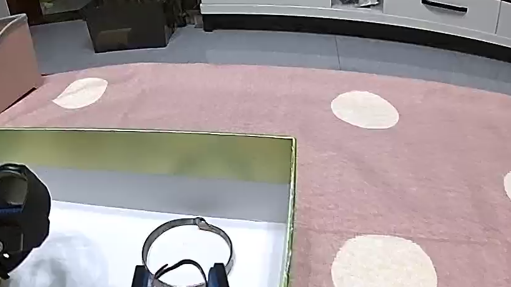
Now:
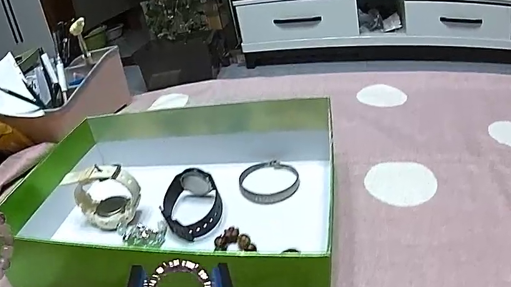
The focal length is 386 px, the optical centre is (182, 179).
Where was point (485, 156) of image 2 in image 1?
[500, 232]
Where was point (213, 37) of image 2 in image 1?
out of view
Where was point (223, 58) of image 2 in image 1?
[179, 18]
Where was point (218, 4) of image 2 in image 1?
out of view
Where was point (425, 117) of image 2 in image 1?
[424, 155]
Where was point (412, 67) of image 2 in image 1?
[385, 48]
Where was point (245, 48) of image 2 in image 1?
[204, 10]
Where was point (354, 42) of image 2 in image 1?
[324, 14]
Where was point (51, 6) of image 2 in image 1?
out of view
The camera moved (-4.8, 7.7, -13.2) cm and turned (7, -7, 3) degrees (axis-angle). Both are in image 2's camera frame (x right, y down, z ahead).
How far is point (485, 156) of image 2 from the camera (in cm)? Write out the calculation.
In image 1: (500, 232)
Lens distortion: too large to triangulate
Depth by eye ≈ 31.5 cm
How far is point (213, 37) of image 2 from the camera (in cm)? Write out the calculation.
In image 1: out of view, so can't triangulate
Depth by eye ≈ 184.7 cm
